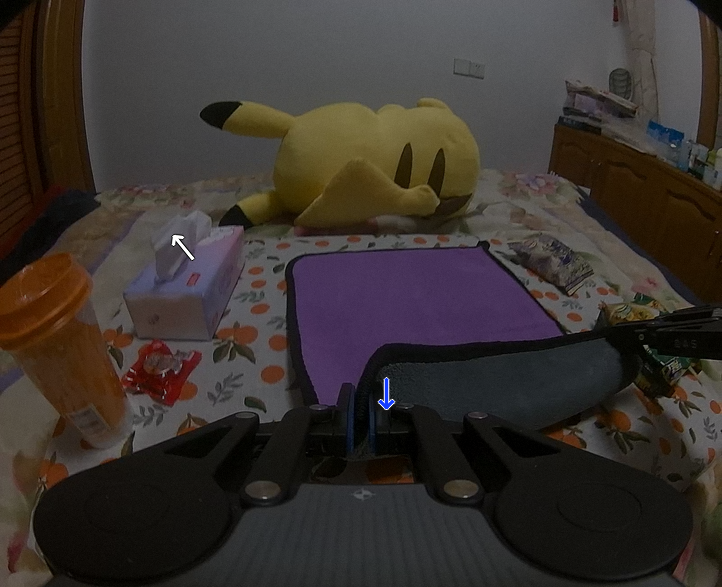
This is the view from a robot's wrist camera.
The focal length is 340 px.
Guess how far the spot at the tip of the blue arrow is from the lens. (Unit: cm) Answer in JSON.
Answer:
{"answer_cm": 11.3}
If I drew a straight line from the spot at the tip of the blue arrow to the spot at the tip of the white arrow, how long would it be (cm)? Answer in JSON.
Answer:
{"answer_cm": 24.9}
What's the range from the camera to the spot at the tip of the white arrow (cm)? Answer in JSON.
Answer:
{"answer_cm": 25.8}
